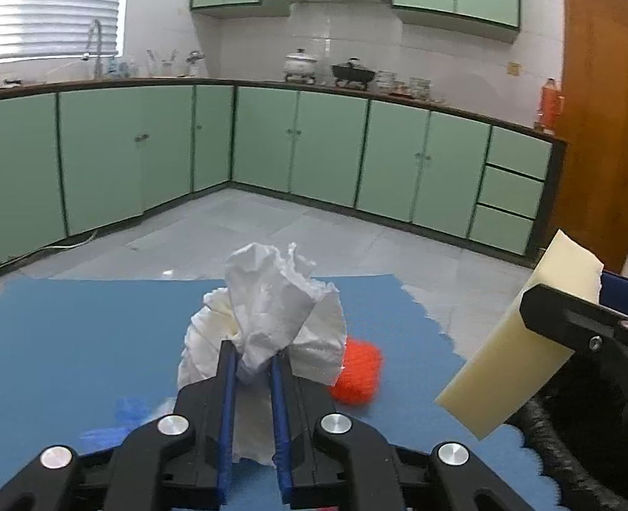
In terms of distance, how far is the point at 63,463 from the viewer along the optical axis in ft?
0.181

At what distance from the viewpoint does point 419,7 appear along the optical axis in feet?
5.911

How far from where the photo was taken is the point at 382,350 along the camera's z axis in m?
0.408

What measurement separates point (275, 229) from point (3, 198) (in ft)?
4.391

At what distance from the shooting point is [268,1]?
218.9 centimetres

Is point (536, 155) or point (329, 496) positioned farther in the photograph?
point (536, 155)

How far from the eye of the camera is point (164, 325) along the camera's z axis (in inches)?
15.32

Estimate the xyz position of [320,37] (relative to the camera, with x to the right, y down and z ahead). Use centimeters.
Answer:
(10.0, -157.7, 246.1)

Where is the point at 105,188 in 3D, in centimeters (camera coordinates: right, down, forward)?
(-98.8, -32.6, 160.8)

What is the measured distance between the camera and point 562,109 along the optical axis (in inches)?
78.97

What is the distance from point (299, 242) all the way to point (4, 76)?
5.801 feet

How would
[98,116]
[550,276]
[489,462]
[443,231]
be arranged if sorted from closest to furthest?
[550,276] < [489,462] < [98,116] < [443,231]

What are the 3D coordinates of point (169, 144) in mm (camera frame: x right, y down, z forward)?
(-784, -621, 1933)

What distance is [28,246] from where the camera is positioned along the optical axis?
4.226 ft

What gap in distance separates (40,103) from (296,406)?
5.354 ft

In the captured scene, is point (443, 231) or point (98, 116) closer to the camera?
point (98, 116)

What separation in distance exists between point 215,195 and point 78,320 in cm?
214.1

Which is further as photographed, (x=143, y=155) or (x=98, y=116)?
(x=143, y=155)

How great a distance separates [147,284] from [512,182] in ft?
6.531

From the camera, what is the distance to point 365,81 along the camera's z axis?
7.304ft

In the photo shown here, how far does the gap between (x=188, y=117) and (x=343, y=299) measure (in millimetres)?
1895

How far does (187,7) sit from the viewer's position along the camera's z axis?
7.483ft

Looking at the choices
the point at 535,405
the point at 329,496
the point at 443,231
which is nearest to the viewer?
the point at 329,496
